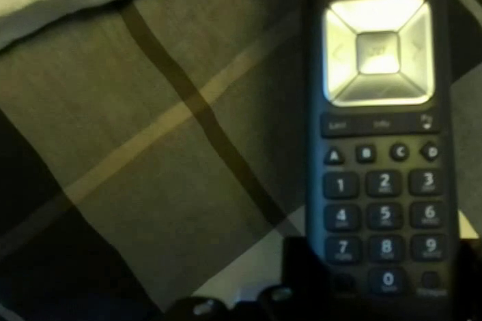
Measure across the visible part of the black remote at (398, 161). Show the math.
Real size ≈ 4.3 cm
Endpoints: (308, 167), (452, 158)
Size in pixels = √((452 − 308)² + (167 − 158)²) = 144 px
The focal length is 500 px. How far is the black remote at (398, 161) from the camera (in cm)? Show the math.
Distance = focal length × real size ÷ size in pixels = 500 × 4.3 ÷ 144 = 14.9 cm
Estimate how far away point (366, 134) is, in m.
0.151
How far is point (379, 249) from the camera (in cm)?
14.8
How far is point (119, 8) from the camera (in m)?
0.244
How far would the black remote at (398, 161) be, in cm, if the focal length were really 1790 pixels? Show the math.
Distance = focal length × real size ÷ size in pixels = 1790 × 4.3 ÷ 144 = 53.5 cm
